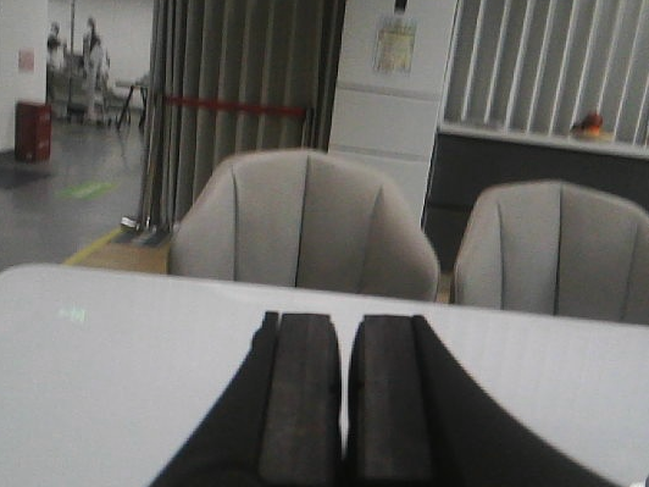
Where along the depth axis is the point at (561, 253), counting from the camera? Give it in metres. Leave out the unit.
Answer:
1.207
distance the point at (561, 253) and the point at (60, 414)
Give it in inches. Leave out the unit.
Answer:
39.0
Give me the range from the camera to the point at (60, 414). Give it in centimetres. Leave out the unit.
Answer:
52.3
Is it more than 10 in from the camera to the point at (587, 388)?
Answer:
Yes
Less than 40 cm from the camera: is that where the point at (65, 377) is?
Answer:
No
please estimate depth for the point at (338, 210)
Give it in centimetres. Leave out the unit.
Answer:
115.9
